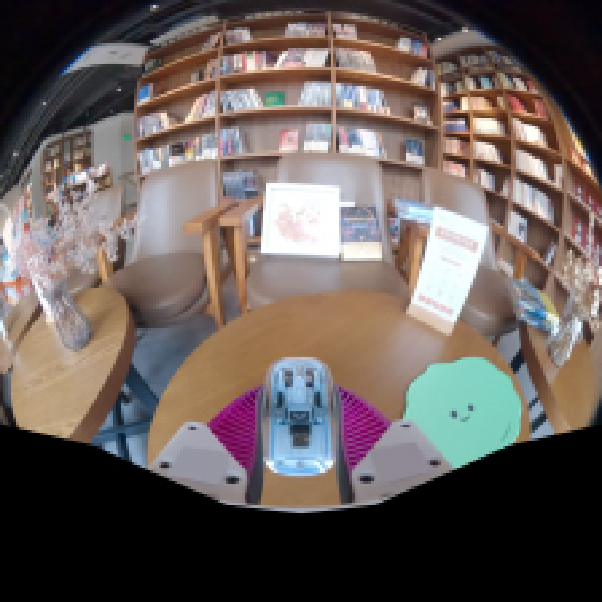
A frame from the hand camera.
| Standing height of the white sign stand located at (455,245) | 21.1 cm. |
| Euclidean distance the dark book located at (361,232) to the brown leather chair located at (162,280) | 76.8 cm. |
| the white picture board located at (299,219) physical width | 29.0 cm. |
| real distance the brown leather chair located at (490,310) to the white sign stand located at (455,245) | 50.0 cm. |
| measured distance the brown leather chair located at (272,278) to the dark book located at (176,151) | 173.7 cm. |
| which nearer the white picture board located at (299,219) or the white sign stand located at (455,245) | The white sign stand. |
